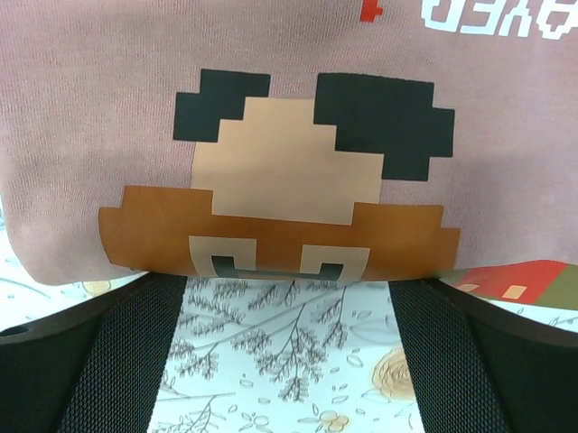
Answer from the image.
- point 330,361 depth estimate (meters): 0.175
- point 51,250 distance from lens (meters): 0.120
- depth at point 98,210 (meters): 0.116
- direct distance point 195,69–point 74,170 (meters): 0.052
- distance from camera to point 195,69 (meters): 0.110
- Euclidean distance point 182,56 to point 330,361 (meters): 0.147
